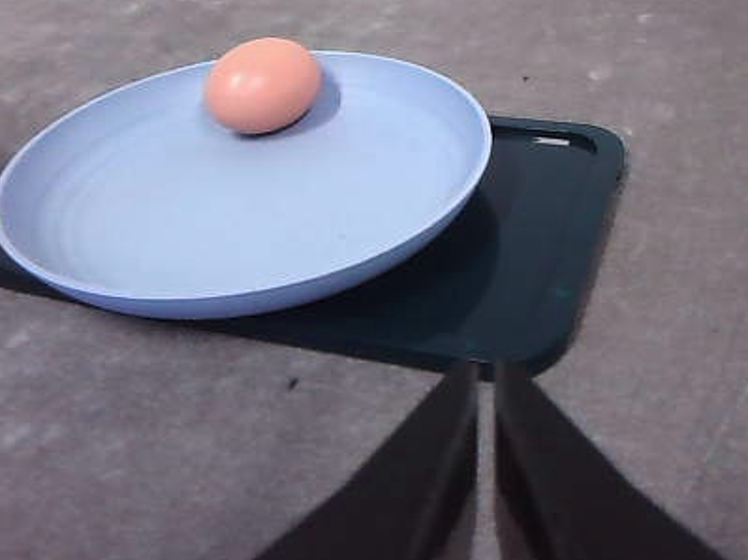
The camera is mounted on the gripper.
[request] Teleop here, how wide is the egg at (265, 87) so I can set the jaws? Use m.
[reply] 0.054 meters
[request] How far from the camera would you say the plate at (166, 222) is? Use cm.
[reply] 35.2 centimeters
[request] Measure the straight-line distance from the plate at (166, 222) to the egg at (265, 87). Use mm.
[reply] 79 millimeters
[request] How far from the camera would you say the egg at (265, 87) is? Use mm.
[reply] 392 millimeters
